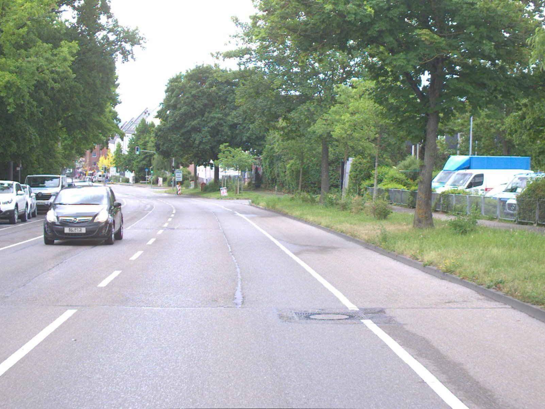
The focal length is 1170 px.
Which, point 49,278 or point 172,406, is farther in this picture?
point 49,278

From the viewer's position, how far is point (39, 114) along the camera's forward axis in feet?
183

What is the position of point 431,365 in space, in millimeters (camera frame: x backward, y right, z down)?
(-10122, 1370, 1378)

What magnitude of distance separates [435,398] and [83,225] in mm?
20511

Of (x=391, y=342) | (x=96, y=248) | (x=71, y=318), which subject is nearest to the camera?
(x=391, y=342)

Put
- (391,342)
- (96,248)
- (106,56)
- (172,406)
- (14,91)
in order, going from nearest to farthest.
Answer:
(172,406)
(391,342)
(96,248)
(14,91)
(106,56)

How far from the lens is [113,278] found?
1839 centimetres

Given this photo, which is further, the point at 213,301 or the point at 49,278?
the point at 49,278

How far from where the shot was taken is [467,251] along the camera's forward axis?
825 inches

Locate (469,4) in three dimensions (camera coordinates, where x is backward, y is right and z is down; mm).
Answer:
(-26886, 4535, -4556)

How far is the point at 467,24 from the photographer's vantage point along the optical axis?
28260mm

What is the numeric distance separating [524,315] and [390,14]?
50.8 feet

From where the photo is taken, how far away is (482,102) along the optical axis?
1145 inches

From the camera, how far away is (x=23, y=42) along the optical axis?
173 feet

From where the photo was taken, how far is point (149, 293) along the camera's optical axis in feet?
52.3

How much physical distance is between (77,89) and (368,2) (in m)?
38.4

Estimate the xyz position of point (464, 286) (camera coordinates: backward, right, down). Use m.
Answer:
(-17.61, 2.89, 1.23)

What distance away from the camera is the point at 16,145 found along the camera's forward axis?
59.5 m

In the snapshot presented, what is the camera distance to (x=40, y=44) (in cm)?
5942

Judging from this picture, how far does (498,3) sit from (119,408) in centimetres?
2042

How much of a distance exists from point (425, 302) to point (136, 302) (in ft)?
12.4

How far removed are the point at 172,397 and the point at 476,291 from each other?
357 inches

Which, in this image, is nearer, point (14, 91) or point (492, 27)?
point (492, 27)
